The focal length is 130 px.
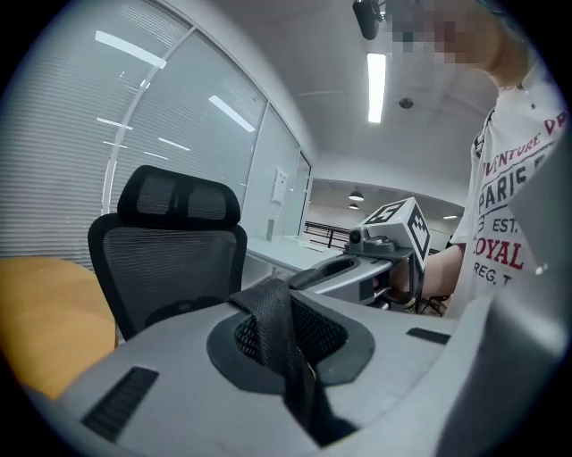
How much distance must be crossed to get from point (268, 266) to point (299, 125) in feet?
7.33

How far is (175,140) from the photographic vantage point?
58.1 cm

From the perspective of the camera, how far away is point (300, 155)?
2.17 meters

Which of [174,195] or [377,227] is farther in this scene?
[174,195]

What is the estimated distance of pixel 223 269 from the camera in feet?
1.55

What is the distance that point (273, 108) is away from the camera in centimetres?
121.8

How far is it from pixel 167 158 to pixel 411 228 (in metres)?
1.02

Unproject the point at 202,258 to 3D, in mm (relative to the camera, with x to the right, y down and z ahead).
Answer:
(-288, 110, 415)

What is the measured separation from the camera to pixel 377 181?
2.39 m

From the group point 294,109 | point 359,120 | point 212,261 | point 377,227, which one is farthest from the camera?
point 359,120

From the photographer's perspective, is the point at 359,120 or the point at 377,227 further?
the point at 359,120

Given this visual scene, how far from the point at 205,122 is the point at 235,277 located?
995mm

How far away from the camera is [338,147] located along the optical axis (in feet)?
8.54

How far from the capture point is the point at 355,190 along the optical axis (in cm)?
392.0

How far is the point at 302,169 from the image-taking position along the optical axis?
2397 mm

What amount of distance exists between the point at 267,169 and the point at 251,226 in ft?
2.18

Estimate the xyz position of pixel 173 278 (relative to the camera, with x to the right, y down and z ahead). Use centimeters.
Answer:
(-34.3, 16.1, 32.7)

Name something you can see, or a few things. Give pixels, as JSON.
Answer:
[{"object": "black woven strap", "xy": [275, 326]}]
